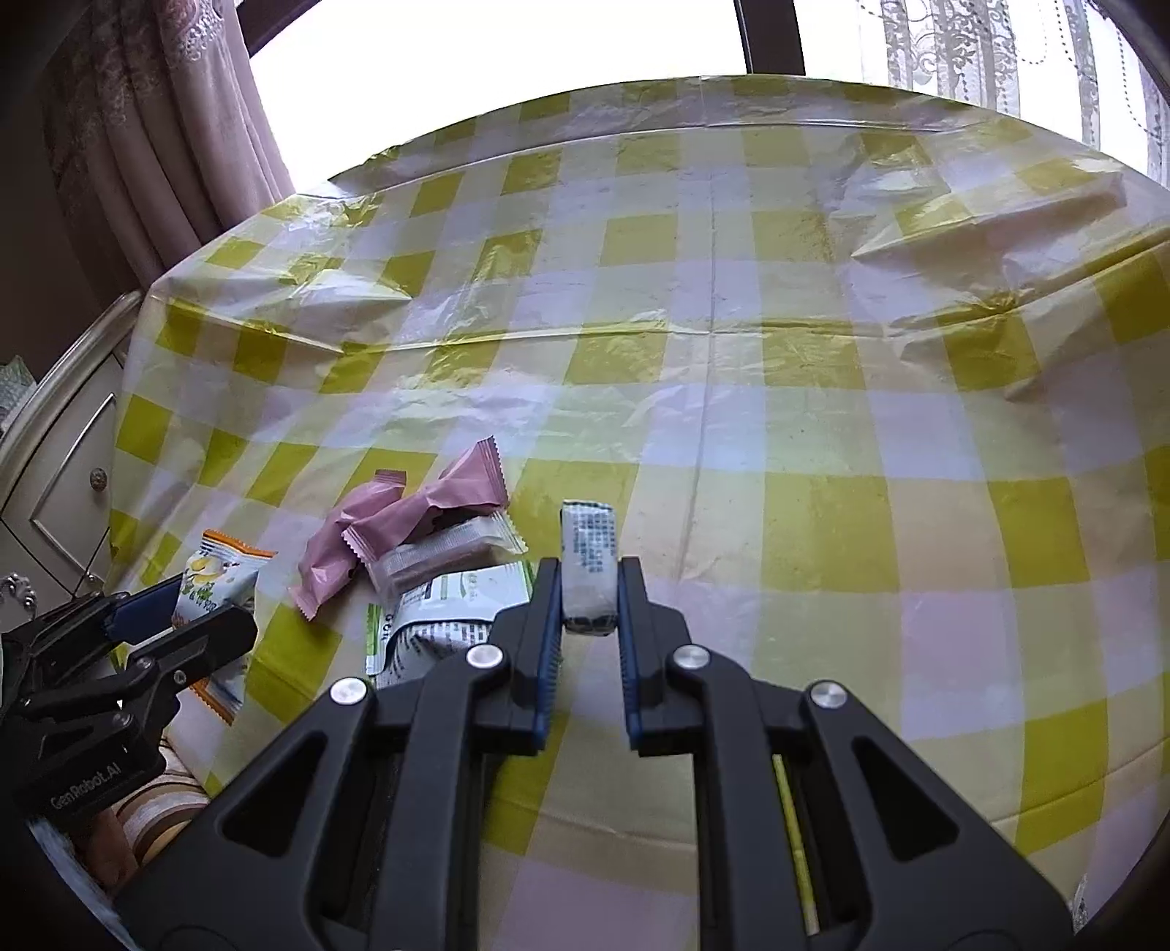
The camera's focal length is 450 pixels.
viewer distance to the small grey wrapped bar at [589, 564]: 10.9 centimetres.
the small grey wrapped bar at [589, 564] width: 1.4 centimetres.
